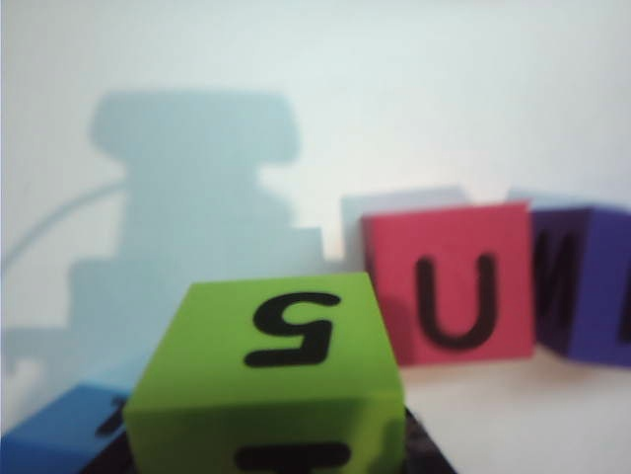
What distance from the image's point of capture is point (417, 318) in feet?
0.490

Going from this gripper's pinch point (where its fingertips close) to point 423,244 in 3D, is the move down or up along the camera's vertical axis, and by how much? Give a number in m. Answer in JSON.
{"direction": "up", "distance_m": 0.036}

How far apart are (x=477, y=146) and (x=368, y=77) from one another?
0.184ft

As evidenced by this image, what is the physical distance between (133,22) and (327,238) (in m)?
0.125

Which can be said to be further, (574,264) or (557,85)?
(557,85)

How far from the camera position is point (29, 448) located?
15.1 cm

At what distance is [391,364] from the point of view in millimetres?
87

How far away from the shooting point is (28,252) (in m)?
0.200

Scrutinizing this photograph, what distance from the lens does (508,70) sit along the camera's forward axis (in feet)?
0.632

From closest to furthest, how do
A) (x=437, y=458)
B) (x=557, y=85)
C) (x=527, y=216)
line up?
(x=437, y=458) < (x=527, y=216) < (x=557, y=85)

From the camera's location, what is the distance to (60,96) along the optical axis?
19.6 cm

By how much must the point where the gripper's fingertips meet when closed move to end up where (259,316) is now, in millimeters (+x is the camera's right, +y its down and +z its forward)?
(-6, -19, 13)

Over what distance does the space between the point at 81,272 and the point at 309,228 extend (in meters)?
0.103

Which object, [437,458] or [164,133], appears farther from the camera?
[164,133]

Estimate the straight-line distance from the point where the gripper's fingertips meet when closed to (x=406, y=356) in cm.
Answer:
6.6

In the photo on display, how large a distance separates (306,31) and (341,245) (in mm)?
93

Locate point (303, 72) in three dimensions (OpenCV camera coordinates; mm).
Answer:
(-9, -72, 194)

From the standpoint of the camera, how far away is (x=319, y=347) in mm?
93

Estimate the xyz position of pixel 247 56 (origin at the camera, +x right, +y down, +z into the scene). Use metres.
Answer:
(-0.033, -0.078, 0.194)

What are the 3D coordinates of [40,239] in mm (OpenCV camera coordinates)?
(-125, 1, 199)

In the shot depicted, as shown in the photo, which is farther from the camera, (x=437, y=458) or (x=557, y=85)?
(x=557, y=85)

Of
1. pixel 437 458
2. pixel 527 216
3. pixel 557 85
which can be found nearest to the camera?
pixel 437 458

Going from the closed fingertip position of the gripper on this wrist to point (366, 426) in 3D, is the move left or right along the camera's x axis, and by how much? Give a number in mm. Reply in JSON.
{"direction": "right", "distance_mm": 17}

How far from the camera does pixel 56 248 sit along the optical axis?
0.655 feet

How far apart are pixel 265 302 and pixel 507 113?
14.2 centimetres

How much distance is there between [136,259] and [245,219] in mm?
52

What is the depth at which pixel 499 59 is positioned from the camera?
19.2 centimetres
